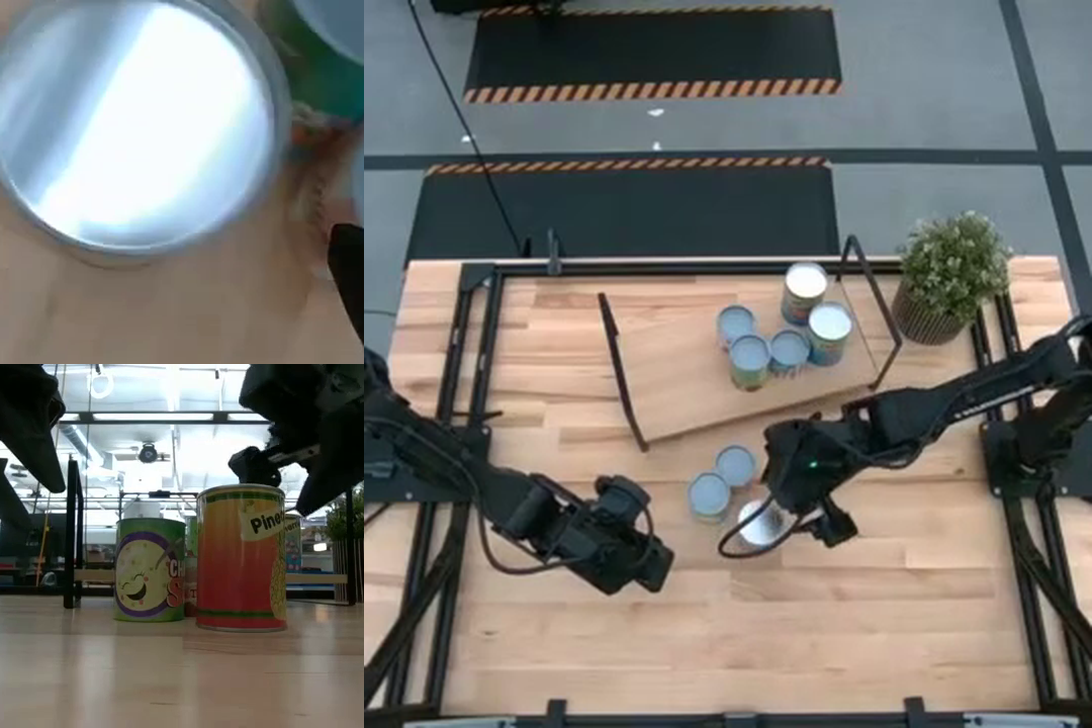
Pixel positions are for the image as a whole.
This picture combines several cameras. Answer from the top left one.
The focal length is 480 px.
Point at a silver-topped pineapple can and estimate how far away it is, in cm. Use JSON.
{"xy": [130, 126], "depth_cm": 10.4}
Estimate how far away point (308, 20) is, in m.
0.127
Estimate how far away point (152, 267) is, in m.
0.191
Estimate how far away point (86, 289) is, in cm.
18.8
